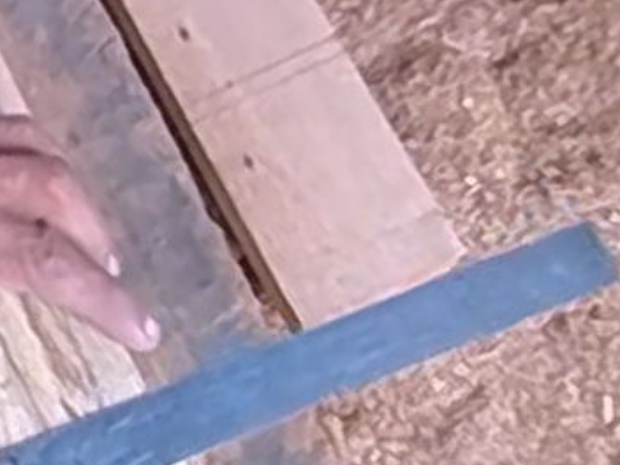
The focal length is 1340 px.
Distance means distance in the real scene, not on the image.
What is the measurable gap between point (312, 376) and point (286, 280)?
18.3cm

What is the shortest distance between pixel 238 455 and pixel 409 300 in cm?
9.7

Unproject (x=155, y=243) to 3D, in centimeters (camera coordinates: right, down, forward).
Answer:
(-6.6, 0.5, 57.1)

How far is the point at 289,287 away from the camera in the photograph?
2.194ft

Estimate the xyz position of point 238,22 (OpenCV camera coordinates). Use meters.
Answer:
(-0.038, -0.110, 0.707)

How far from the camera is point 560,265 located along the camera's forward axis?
1.741 feet

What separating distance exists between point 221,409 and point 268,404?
0.017m

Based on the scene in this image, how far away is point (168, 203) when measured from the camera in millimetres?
581

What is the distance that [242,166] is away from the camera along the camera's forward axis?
68.8 centimetres

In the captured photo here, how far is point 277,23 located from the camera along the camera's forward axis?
2.327ft

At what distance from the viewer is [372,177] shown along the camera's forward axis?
2.271 ft

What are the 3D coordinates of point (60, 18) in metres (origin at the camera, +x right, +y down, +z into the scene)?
(-0.113, -0.098, 0.602)

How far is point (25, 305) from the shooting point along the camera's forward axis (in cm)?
47.6

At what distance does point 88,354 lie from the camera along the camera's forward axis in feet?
1.558

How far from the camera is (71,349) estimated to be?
0.474 metres
